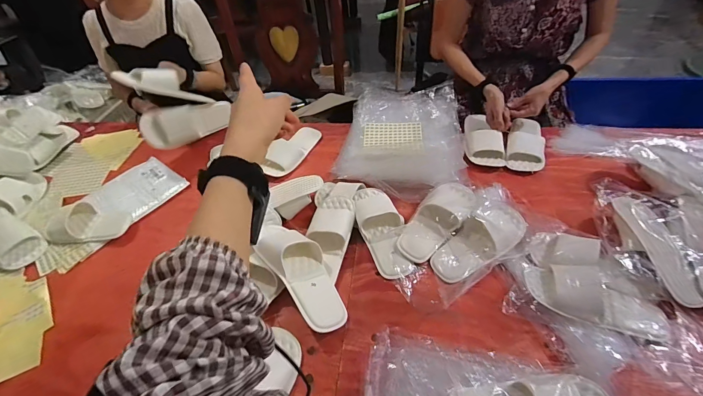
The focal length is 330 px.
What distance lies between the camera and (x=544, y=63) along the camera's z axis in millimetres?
991

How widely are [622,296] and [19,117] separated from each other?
5.364 ft

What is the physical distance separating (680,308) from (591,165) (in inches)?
15.64

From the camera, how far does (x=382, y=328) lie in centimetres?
62.4

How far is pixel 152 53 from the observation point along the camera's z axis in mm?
1105

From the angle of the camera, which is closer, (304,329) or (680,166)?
(304,329)

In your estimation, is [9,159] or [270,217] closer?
[270,217]

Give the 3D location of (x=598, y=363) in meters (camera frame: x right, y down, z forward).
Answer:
(0.402, 0.269, 0.539)

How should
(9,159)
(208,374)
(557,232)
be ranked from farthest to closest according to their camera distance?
(9,159), (557,232), (208,374)

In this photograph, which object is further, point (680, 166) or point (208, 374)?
point (680, 166)

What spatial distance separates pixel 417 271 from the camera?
0.698 meters

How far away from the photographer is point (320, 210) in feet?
2.561

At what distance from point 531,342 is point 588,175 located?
491mm

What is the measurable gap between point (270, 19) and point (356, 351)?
1.114 meters

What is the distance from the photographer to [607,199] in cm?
73.0

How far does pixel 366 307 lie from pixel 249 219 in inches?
16.73

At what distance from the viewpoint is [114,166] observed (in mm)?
1026

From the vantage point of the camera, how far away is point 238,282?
0.767 ft

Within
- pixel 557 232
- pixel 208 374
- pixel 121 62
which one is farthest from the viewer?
pixel 121 62

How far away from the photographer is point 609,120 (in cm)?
193.0

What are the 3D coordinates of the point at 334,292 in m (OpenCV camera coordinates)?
(-0.033, 0.191, 0.669)

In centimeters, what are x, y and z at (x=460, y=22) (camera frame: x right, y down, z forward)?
(32.8, -52.5, 99.6)

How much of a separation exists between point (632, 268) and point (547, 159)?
383mm
